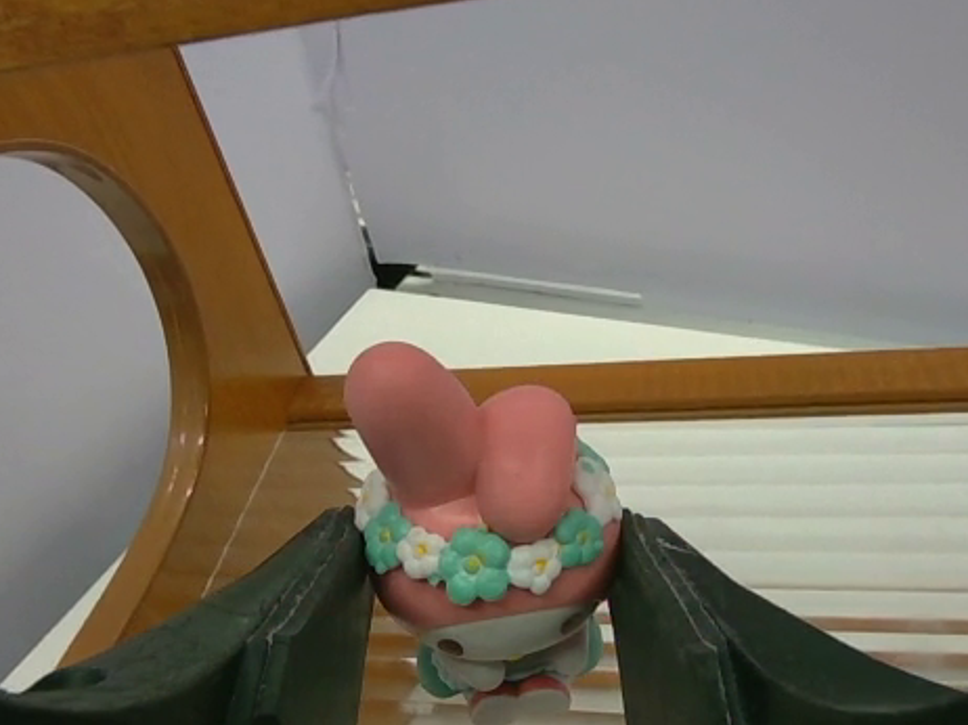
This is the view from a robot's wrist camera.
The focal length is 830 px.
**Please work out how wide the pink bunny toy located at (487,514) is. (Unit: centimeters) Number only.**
3.9

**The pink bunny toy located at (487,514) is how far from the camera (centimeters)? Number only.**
11.9

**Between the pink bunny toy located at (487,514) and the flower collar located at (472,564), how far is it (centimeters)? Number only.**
0.7

